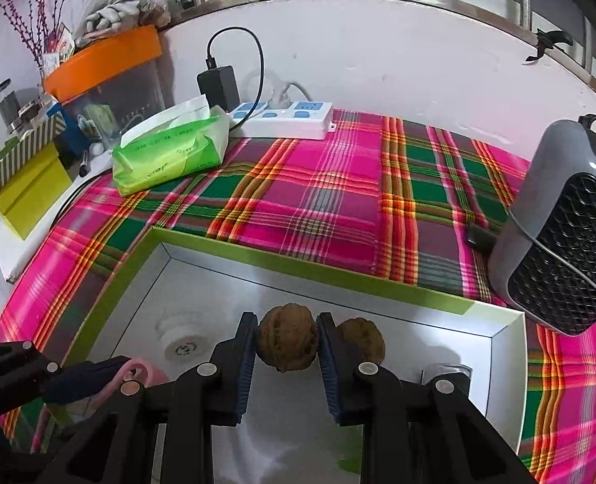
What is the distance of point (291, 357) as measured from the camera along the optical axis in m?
0.10

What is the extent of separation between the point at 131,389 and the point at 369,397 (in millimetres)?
75

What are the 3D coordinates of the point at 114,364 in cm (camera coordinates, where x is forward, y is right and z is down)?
(9.5, -9.3, 6.1)

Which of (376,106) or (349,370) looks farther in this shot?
(376,106)

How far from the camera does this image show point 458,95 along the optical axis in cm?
28.6

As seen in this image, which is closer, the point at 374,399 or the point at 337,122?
the point at 374,399

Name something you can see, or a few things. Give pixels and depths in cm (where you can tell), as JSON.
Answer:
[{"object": "cap", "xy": [181, 339], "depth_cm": 11.3}, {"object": "green tissue pack", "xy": [169, 155], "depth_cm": 23.6}, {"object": "brown walnut", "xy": [286, 347], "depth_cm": 9.8}, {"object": "white power strip", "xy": [290, 120], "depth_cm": 27.9}, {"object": "grey fan heater", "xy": [565, 260]}, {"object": "orange-lidded container", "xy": [106, 59]}]

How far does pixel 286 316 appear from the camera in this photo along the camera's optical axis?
106mm

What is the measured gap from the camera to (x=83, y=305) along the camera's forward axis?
0.513 feet

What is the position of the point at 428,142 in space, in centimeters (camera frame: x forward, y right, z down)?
(28.8, 17.2, -13.2)

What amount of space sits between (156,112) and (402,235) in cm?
52.3

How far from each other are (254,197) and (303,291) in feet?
0.34

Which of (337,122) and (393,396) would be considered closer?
(393,396)

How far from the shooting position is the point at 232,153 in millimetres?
284

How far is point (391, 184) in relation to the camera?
227 mm

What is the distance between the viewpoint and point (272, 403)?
0.11 meters

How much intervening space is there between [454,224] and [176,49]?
563 millimetres

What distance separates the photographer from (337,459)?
0.09m
